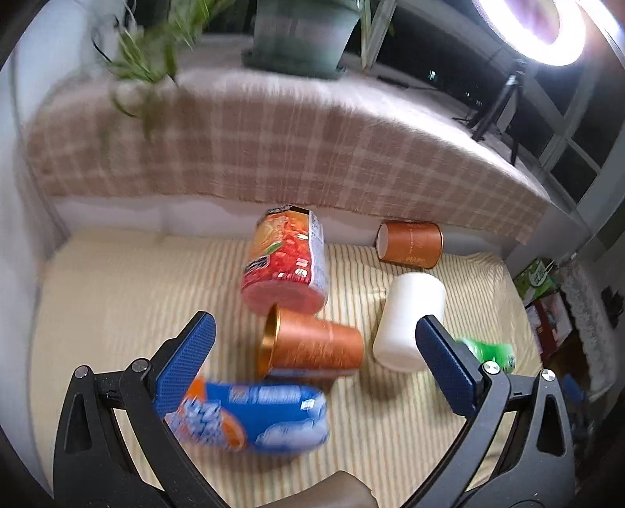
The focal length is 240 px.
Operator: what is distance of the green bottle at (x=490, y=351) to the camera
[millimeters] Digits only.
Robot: 228
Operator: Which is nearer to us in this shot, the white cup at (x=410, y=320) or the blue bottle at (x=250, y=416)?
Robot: blue bottle
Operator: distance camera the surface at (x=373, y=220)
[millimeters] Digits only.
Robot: 289
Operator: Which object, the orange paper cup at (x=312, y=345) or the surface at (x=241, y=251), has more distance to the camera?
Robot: surface at (x=241, y=251)
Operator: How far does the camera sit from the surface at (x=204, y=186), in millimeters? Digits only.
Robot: 218
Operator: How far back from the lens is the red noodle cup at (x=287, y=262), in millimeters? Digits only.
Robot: 203
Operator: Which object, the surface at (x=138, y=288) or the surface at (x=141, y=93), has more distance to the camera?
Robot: surface at (x=138, y=288)
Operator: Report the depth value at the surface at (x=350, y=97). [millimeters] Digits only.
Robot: 213
